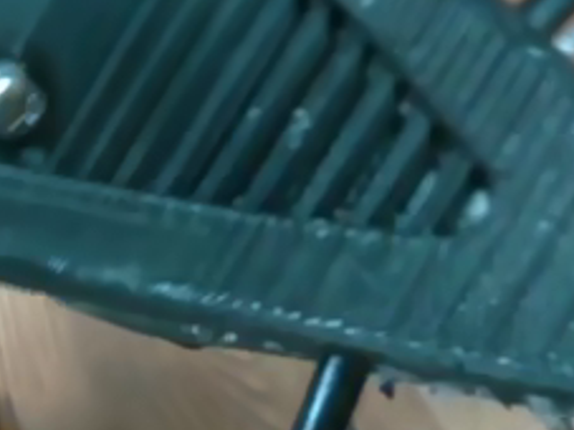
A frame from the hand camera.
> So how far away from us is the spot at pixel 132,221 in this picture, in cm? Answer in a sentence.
The range from the camera to the spot at pixel 132,221 is 7.4 cm.
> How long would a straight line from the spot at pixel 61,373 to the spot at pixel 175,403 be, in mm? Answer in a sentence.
Taking depth into account, the spot at pixel 61,373 and the spot at pixel 175,403 are 104 mm apart.
